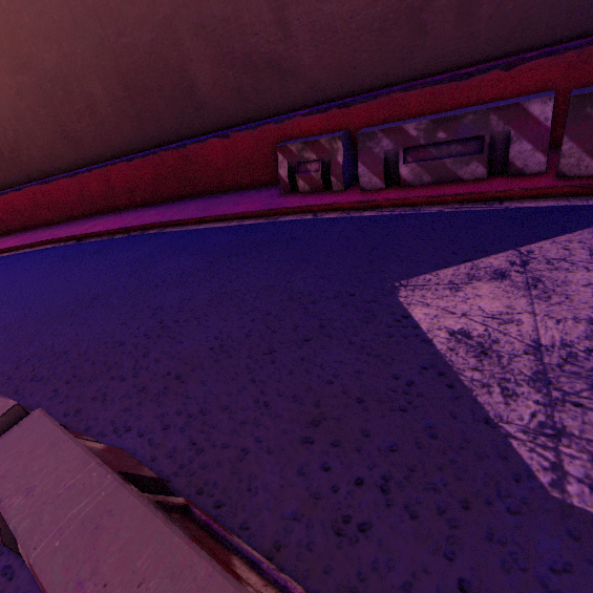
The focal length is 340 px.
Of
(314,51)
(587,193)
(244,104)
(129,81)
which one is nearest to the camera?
(587,193)

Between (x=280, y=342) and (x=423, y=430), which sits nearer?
(x=423, y=430)

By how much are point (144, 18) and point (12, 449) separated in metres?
8.99

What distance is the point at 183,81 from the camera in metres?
7.62

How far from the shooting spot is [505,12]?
494cm

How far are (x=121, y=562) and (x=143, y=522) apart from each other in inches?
4.2

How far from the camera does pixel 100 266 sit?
245 inches

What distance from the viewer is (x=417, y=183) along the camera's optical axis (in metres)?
5.16

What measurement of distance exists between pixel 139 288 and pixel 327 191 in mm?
3611

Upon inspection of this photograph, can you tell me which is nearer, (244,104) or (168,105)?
(244,104)

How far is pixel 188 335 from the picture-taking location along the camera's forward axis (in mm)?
3511

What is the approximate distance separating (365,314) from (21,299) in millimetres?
6043

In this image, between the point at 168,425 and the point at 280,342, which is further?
the point at 280,342

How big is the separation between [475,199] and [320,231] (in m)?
2.10

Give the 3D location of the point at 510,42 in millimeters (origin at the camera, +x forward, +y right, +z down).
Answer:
(5096, 3198, -3799)

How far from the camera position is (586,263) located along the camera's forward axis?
9.64 feet

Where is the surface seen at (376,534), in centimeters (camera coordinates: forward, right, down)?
(164, 39, 115)

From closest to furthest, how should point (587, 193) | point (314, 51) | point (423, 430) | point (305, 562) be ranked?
point (305, 562), point (423, 430), point (587, 193), point (314, 51)

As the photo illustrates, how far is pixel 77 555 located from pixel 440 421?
1.86m

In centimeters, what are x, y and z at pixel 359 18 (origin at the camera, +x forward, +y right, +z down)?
(575, 107, -475)

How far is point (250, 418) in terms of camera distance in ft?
7.89

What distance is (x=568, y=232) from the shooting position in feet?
11.2

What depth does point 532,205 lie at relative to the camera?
4065 mm
